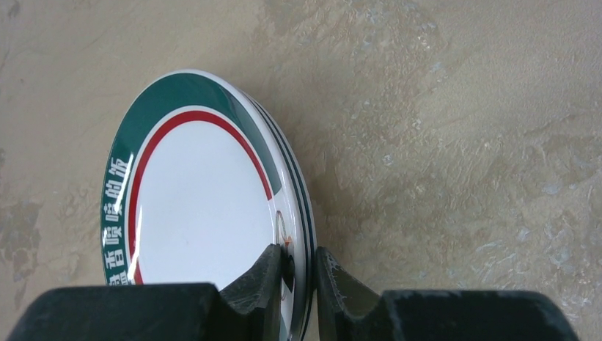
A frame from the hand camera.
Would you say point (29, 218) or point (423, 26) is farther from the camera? Point (29, 218).
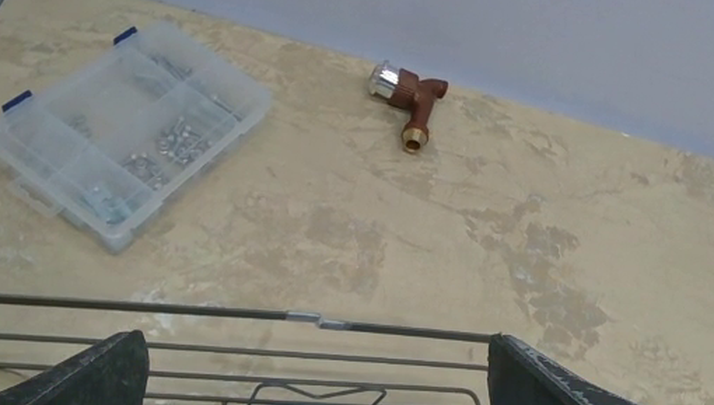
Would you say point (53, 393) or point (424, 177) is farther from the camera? Point (424, 177).
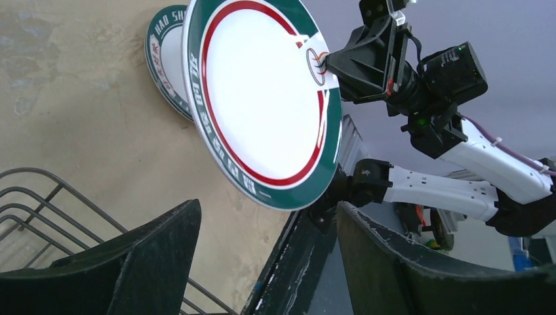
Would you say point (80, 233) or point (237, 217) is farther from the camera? Point (237, 217).
